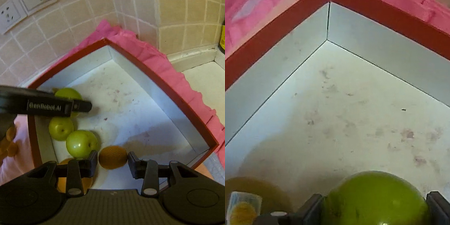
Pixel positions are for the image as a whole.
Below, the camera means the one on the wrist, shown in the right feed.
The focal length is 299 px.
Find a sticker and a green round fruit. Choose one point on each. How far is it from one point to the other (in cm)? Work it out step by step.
Sticker: at (246, 202), depth ~ 13.6 cm
Green round fruit: at (375, 218), depth ~ 11.5 cm
Difference across the image ~ 6.4 cm
Depth difference = 13.6 - 11.5 = 2.1 cm
Straight-line distance = sqrt(difference across the image**2 + depth difference**2) = sqrt(6.4**2 + 2.1**2) = 6.7 cm
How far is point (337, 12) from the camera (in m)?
0.233
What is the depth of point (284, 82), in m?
0.233
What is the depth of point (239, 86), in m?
0.181
